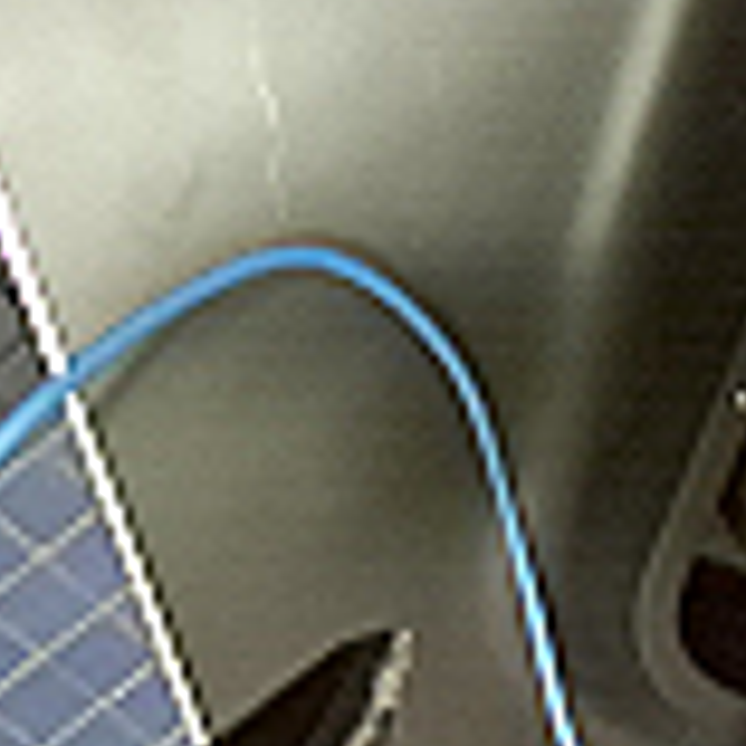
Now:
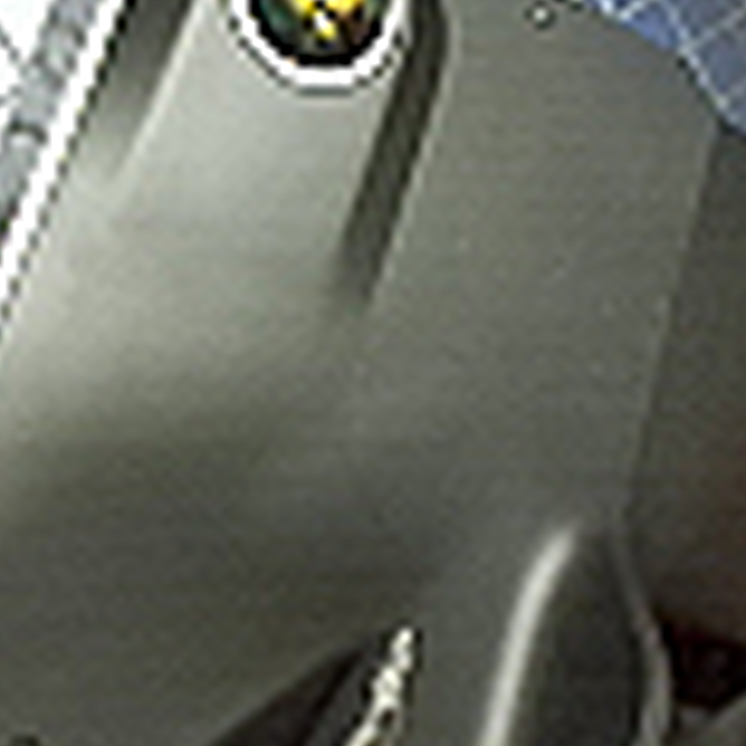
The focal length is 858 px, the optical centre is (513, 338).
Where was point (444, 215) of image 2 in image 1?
out of view
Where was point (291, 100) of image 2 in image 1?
out of view
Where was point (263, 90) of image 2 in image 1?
out of view
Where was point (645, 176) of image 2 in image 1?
out of view
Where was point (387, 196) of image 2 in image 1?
out of view
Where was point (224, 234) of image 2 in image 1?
out of view
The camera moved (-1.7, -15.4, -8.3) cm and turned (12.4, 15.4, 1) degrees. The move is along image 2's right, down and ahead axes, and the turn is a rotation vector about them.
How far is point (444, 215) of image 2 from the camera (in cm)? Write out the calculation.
Match in image 1: out of view, so can't triangulate
Depth ≈ 30.0 cm
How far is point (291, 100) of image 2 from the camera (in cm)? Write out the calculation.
Match in image 1: out of view, so can't triangulate
Depth ≈ 26.9 cm
